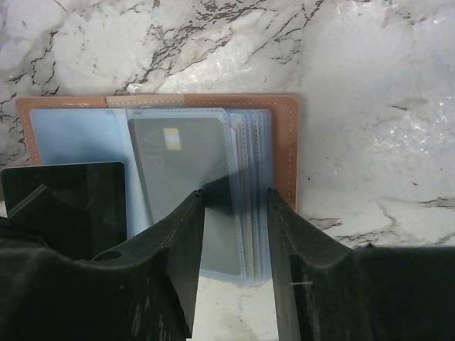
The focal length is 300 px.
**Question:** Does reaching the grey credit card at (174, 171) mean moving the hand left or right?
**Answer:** left

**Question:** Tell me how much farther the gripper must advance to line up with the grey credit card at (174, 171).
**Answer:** 11 mm

